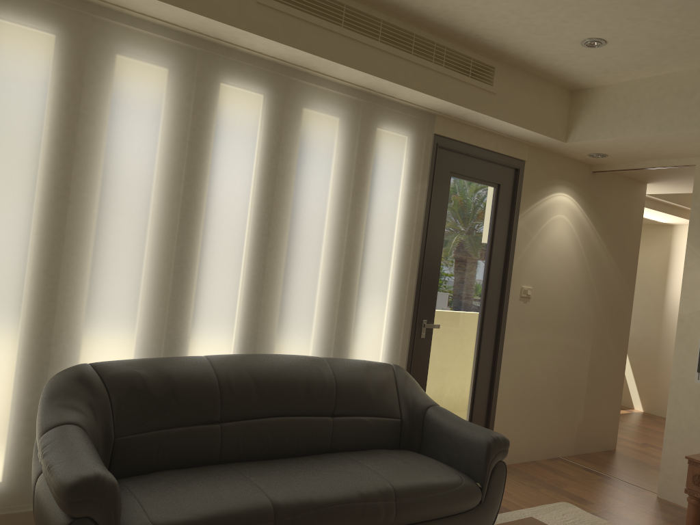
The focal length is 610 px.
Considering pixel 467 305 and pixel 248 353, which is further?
pixel 467 305

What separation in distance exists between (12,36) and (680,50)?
12.0ft

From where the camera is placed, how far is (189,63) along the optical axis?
3229 millimetres

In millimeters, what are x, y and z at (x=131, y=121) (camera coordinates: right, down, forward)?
(-1109, -717, 3079)

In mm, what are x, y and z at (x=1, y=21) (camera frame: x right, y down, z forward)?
(-1567, -1084, 2728)

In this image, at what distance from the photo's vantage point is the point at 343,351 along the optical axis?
3.93 meters

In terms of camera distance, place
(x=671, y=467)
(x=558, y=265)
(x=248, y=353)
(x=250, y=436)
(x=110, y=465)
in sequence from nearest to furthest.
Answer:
(x=110, y=465) < (x=250, y=436) < (x=248, y=353) < (x=671, y=467) < (x=558, y=265)

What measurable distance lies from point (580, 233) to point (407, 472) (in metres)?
3.14

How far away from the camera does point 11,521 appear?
2.90 meters

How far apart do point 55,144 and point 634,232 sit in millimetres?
5084

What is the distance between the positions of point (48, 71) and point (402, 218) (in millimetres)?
2271

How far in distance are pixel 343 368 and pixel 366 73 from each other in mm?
1730

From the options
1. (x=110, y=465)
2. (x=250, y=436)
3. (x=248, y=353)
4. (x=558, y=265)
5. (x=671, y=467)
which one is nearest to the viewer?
(x=110, y=465)

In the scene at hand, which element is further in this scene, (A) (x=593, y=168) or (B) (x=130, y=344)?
(A) (x=593, y=168)

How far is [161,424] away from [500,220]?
303cm

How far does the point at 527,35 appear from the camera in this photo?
3719 millimetres

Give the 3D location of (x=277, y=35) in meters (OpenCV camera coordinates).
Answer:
(-0.38, -1.20, 3.20)

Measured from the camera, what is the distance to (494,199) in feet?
15.5

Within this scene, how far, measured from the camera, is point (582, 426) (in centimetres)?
554

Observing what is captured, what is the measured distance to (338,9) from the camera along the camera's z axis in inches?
134

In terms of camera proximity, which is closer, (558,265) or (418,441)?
(418,441)

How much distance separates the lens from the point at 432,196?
14.1 feet

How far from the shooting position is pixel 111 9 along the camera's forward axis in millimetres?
2987
